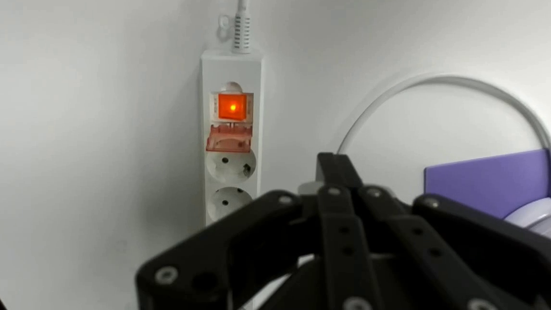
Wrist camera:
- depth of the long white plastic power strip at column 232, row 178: 11.9 in
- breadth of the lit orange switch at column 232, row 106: 0.9 in
